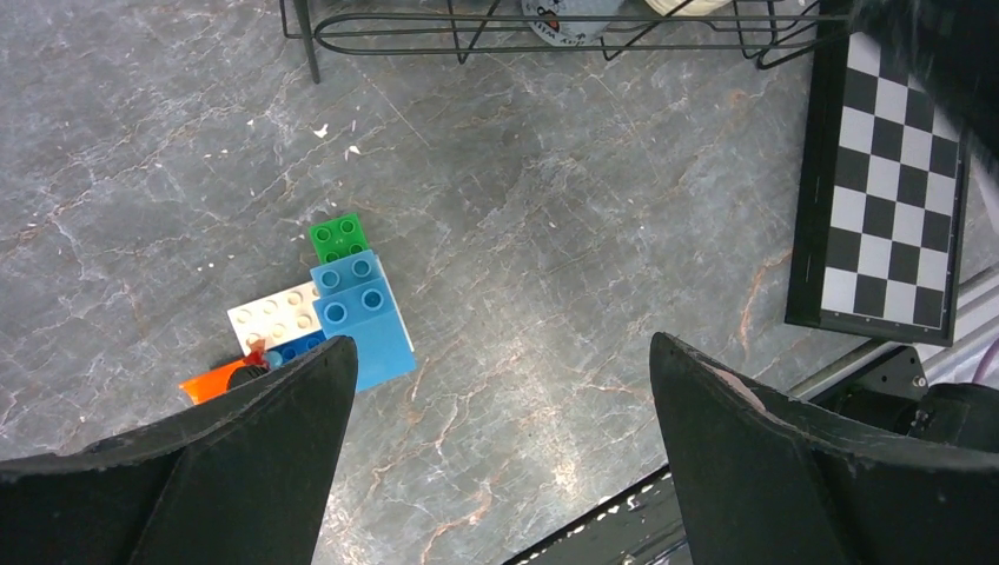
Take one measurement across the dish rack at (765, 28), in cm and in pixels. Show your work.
Real size ≈ 40.7 cm
Edge pixels: (303, 41), (833, 41)
Size in the image = 833 − 303 = 530 px
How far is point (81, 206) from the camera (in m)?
0.319
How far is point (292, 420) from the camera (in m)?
0.105
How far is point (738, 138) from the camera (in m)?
0.453
